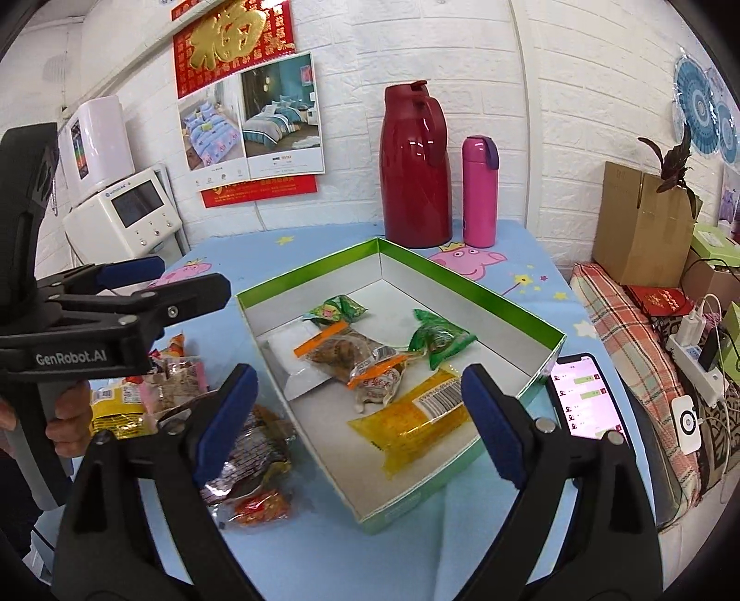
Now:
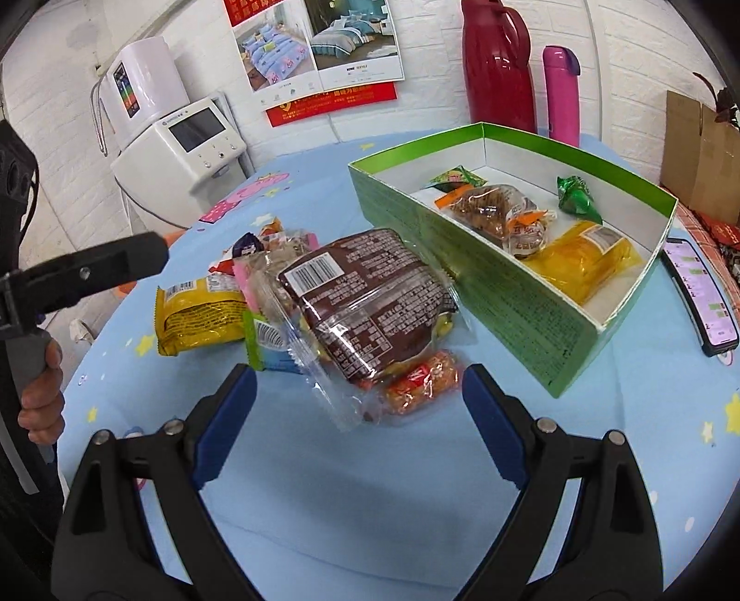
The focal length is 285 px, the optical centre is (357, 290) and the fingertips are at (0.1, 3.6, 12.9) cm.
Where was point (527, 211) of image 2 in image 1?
[382, 360]
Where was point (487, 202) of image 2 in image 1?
[338, 355]
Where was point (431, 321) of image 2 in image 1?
[258, 472]
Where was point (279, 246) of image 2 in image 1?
[169, 379]
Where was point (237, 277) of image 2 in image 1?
[143, 394]
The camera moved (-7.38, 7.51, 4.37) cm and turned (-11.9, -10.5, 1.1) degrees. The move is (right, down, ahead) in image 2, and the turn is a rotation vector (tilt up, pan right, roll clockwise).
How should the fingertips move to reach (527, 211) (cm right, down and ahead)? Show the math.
Same point in image 1: (382, 360)
Lens distortion: too large to triangulate
Depth by eye ≈ 19.4 cm
Right of the camera ≈ 13.8 cm
Down from the camera ≈ -6.4 cm
Offset = (right, down, depth) - fingertips = (13.8, -6.4, 19.4) - (0.1, 3.6, 12.9) = (13.7, -10.0, 6.5) cm
Would closing now pinch that exact spot? no
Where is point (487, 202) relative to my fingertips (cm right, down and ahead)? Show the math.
Same point in image 1: (338, 355)
Lens distortion: too large to triangulate
Depth by eye ≈ 20.3 cm
Right of the camera ≈ 10.4 cm
Down from the camera ≈ -7.0 cm
Offset = (right, down, depth) - fingertips = (10.4, -7.0, 20.3) - (0.1, 3.6, 12.9) = (10.3, -10.6, 7.4) cm
Would closing now pinch that exact spot? no
